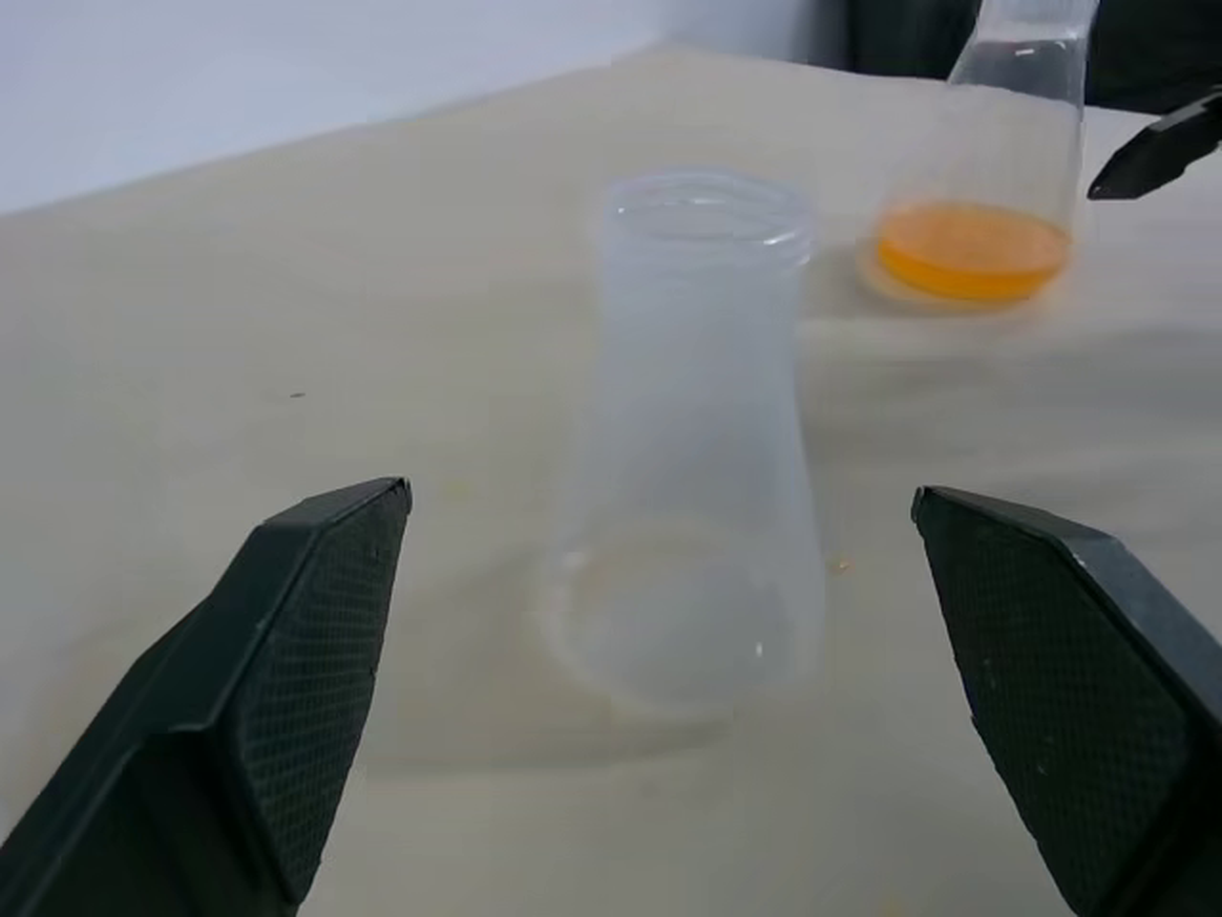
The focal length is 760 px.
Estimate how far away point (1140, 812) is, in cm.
6.1
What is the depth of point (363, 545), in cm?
8.4
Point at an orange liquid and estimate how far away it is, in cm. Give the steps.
Pixel: (982, 253)
Edges: (879, 241), (1063, 262)
Size in pixels = √((1063 − 879)² + (262 − 241)²) = 185 px
Physical size ≈ 8.7 cm
Distance = focal length × physical size / size in pixels = 760 × 8.7 / 185 = 35.7 cm
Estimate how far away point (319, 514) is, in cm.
7.8
